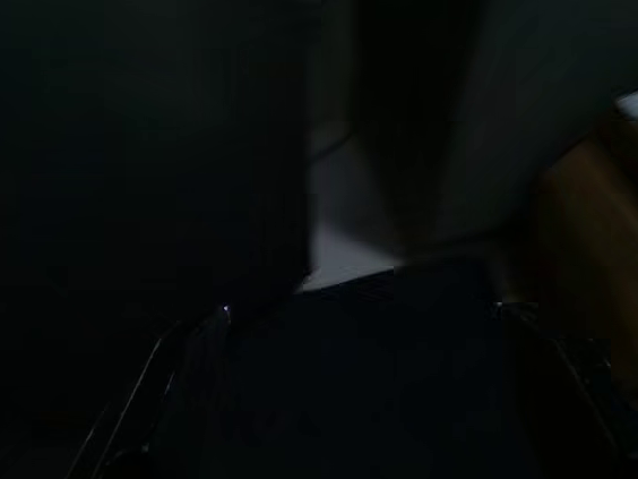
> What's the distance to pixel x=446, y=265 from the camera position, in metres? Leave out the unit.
0.812
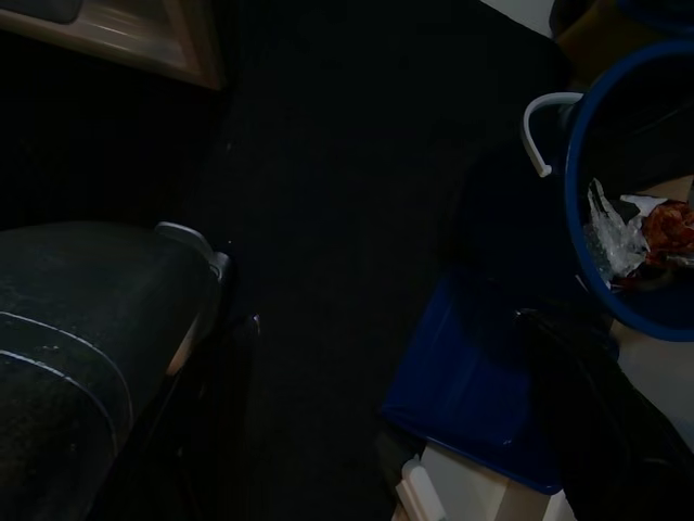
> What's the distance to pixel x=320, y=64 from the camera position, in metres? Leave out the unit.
0.457
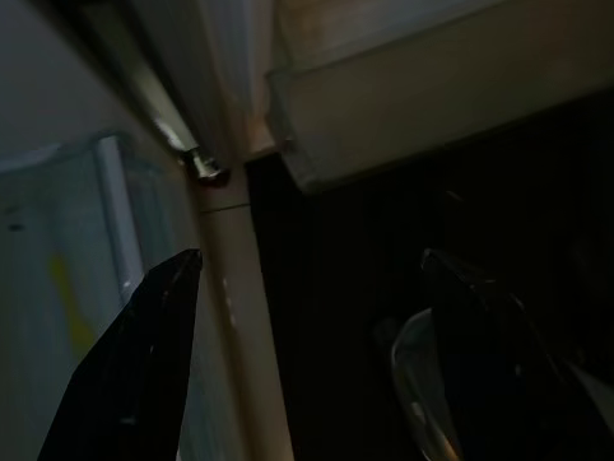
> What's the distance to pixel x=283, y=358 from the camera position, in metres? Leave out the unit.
0.777
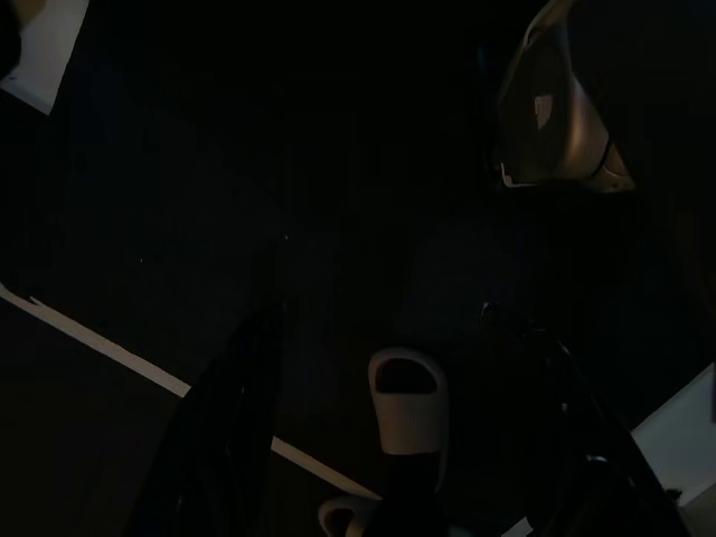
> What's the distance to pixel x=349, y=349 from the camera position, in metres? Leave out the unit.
0.612
